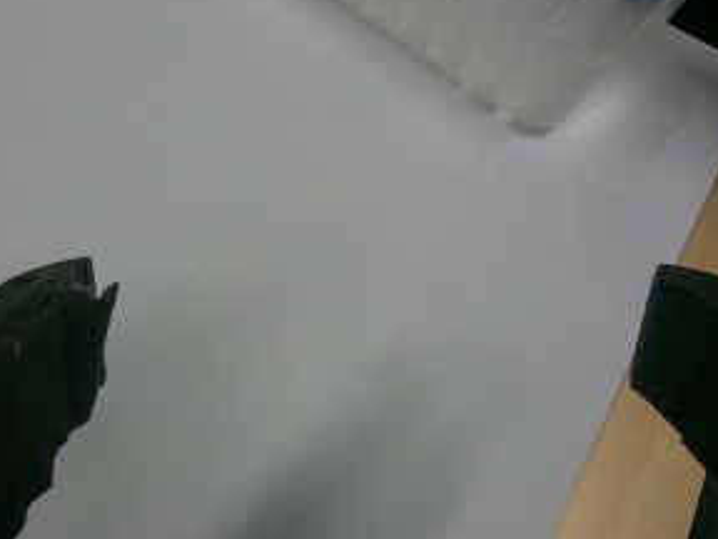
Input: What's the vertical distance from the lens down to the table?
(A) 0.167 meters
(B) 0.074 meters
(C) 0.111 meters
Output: A
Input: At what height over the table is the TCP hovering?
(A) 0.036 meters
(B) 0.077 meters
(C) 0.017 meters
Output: B
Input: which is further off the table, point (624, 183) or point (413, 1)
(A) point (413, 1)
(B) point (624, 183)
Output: A
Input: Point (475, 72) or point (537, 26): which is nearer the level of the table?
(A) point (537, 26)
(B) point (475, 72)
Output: B
